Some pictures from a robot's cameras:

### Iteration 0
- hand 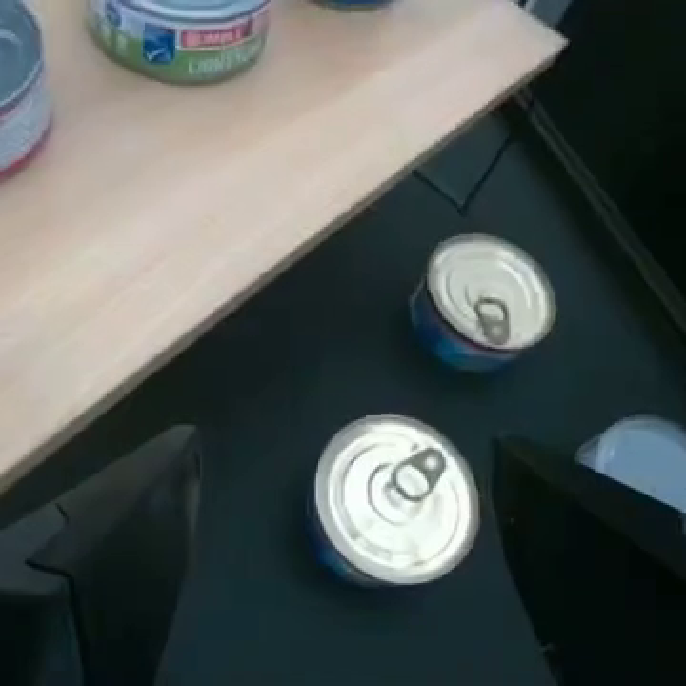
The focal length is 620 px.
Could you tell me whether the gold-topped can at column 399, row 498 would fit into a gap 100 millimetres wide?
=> Yes

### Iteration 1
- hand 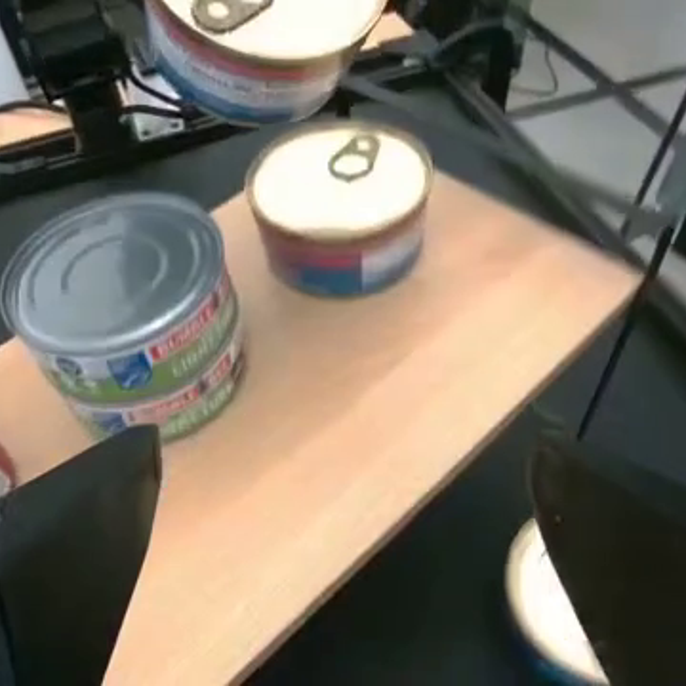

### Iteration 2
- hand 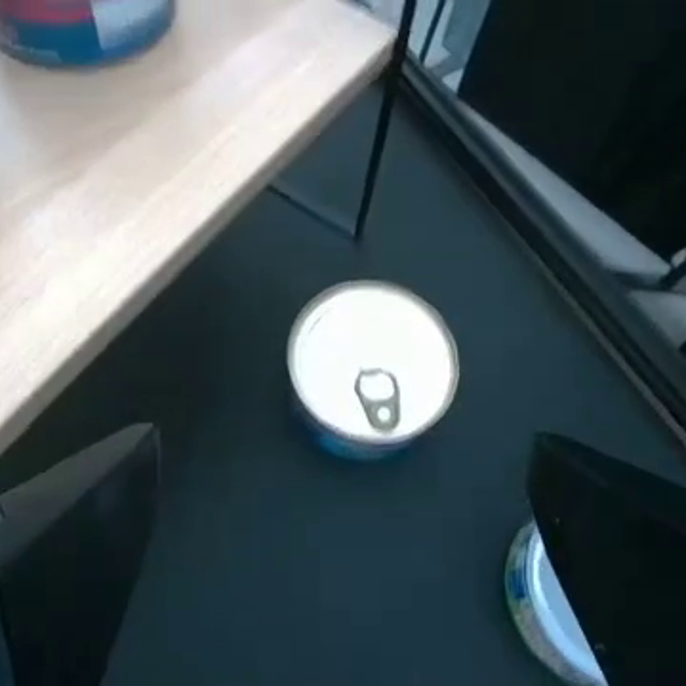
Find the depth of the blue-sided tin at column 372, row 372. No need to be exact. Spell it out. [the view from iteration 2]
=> Three hundred five millimetres
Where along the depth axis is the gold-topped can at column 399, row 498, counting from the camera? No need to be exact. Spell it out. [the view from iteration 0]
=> Three hundred twelve millimetres
